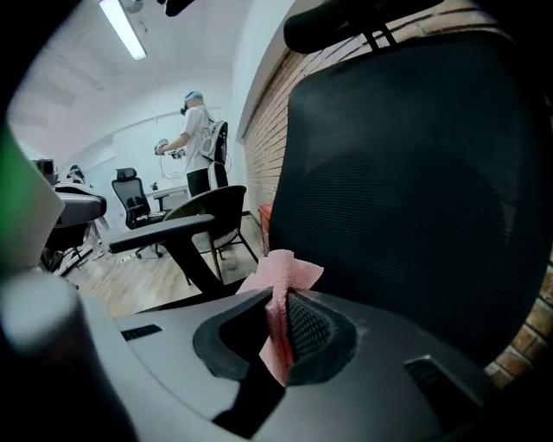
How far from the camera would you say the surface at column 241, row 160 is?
Roughly 2.21 meters.

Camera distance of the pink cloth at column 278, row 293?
I'd estimate 0.10 meters.

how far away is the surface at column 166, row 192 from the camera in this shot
1.50 meters from the camera.

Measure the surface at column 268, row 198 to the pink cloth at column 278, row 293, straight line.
Around 1.17 meters.

